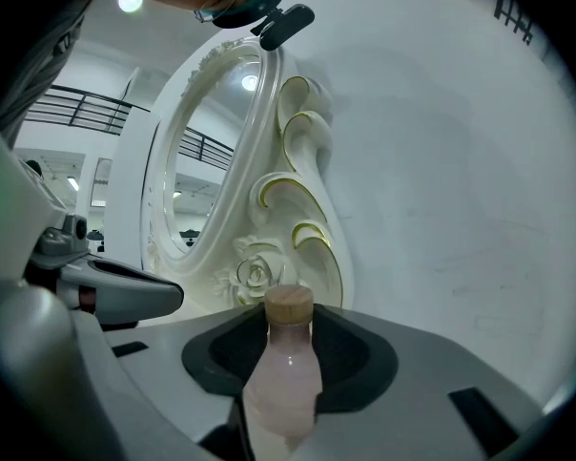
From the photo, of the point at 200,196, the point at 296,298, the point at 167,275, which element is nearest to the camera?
the point at 296,298

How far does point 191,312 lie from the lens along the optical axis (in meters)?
0.214

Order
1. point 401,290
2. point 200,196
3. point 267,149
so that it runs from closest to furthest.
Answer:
point 401,290 → point 267,149 → point 200,196

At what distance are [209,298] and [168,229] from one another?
281 millimetres

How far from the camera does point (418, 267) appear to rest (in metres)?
0.106

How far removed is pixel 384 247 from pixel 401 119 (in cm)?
13.7

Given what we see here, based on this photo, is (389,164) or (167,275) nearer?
(389,164)

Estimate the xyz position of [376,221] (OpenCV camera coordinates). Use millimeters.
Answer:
(86, -9, 127)

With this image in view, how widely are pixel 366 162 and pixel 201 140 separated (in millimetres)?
4672

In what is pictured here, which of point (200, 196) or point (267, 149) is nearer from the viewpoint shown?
point (267, 149)

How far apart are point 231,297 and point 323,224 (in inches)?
6.22

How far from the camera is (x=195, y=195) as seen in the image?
12.971 ft

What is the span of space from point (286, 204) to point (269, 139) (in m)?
0.077

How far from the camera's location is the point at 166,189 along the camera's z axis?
395 mm

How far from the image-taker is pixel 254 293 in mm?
130

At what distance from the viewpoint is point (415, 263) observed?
0.351 feet

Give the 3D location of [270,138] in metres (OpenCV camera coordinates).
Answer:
(-0.020, -0.101, 0.143)

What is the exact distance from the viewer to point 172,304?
0.103m

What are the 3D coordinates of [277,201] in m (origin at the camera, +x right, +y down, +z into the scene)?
(-0.011, -0.029, 0.143)

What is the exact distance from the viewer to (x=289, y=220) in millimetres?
139

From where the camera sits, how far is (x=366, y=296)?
0.131m

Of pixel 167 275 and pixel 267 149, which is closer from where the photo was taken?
pixel 267 149

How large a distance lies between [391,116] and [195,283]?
0.371 metres
